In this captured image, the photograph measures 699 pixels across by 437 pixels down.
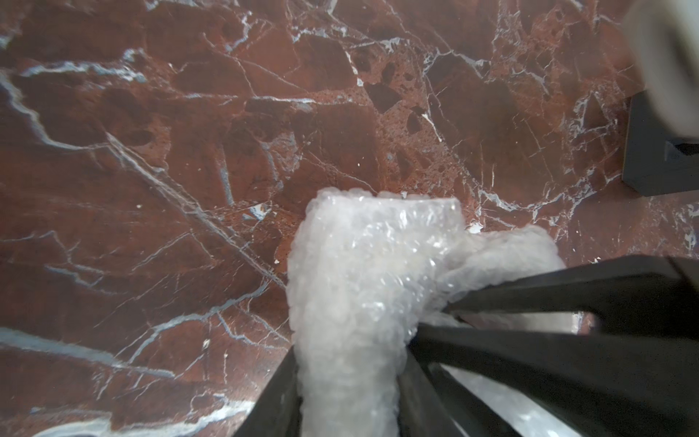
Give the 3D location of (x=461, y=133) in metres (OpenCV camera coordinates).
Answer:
(0.101, -0.069, 0.217)

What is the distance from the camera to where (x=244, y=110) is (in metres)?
0.164

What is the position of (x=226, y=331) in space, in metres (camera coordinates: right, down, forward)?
(-0.073, 0.064, 0.147)

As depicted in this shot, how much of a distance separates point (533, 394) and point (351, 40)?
22.1cm

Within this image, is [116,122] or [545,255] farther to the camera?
[116,122]

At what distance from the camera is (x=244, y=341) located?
0.149 m

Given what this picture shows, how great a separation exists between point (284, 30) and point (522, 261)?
0.203 m

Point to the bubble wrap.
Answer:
[359, 265]

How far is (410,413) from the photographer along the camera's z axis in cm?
6.7

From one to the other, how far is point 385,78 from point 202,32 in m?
0.132

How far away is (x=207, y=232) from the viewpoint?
0.150 m

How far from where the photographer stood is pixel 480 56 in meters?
0.233

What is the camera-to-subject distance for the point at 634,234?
0.276m

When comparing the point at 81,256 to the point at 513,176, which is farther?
the point at 513,176

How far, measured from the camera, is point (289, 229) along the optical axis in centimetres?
16.4

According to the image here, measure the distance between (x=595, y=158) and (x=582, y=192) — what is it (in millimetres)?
46

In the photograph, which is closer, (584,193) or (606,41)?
(584,193)

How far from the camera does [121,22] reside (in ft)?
0.485
